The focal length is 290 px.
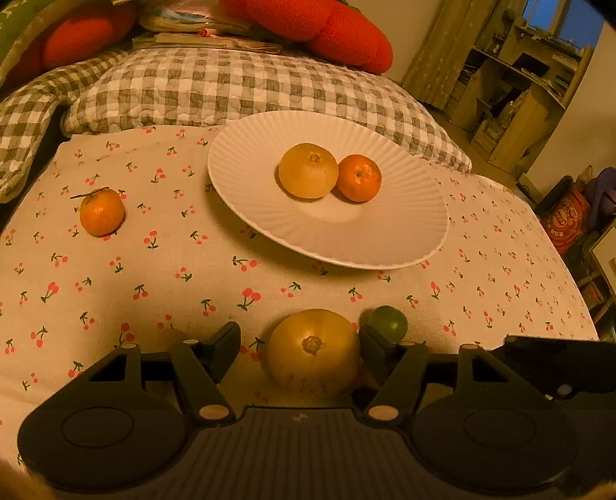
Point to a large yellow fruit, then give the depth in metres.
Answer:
(314, 352), 0.122 metres

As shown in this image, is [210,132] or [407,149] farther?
[407,149]

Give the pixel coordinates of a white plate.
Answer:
(404,239)

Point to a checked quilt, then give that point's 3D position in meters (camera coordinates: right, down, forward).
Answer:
(230, 89), at (-0.074, -0.188, 0.262)

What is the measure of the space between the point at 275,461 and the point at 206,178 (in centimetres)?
22.6

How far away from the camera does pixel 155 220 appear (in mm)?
191

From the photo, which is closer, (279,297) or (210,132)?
(279,297)

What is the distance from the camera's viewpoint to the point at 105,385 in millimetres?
61

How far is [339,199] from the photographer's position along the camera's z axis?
0.240 m

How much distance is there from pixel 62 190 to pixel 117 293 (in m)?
0.133

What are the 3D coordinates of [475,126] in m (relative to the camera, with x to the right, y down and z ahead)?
(1.321, -1.020, 1.670)

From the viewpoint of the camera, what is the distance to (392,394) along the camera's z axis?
6.7 centimetres

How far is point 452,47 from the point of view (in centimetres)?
134.6

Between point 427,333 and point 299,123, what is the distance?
222 mm

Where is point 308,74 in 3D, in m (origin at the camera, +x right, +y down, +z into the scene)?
(0.011, -0.234, 0.300)

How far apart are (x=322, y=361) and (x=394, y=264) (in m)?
0.077

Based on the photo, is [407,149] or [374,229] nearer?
[374,229]

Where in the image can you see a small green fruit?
(389, 324)

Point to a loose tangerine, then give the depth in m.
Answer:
(101, 210), 0.159 m

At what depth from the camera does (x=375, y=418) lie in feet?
0.191

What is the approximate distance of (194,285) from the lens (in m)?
0.169

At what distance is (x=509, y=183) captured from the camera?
1.341 m
